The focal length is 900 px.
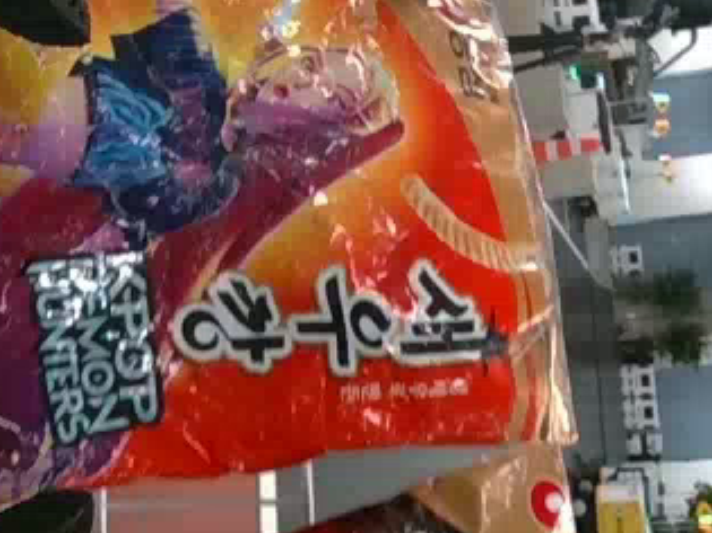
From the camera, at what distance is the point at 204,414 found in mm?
257

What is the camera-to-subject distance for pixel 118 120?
25.5cm

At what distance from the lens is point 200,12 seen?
0.893 feet

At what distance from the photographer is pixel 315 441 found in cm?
26.1

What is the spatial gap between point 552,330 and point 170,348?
0.114m

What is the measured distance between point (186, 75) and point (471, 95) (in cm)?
8.7

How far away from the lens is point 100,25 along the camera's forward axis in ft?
0.870

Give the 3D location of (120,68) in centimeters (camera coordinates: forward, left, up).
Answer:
(26.1, 6.6, 5.6)

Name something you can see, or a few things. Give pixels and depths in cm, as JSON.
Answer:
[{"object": "orange bag", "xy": [304, 236], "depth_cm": 25.8}]

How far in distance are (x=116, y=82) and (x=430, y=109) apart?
9.2 cm

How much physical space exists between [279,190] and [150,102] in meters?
0.044

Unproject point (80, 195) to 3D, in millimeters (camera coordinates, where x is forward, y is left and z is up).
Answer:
(249, 74, 19)

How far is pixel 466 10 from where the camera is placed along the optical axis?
0.289 meters

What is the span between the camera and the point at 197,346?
0.256m

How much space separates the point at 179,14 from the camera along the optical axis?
271 mm
